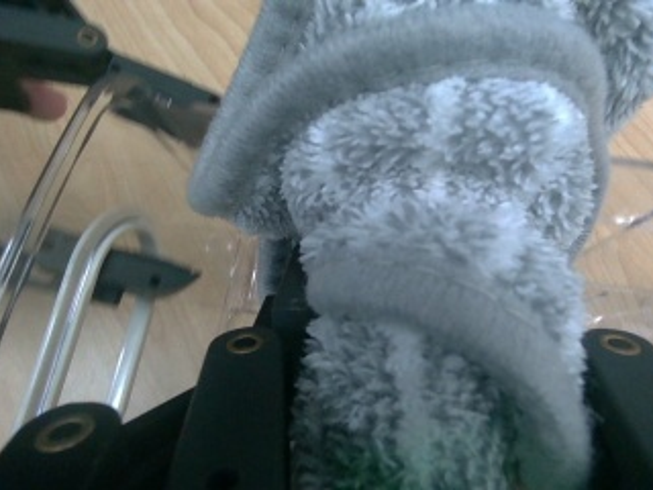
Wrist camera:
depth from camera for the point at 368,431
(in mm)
65

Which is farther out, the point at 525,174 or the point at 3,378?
point at 3,378

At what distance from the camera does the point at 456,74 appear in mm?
64

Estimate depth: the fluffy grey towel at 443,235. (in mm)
62

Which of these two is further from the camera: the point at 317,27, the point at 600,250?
point at 600,250

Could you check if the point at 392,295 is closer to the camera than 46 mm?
No

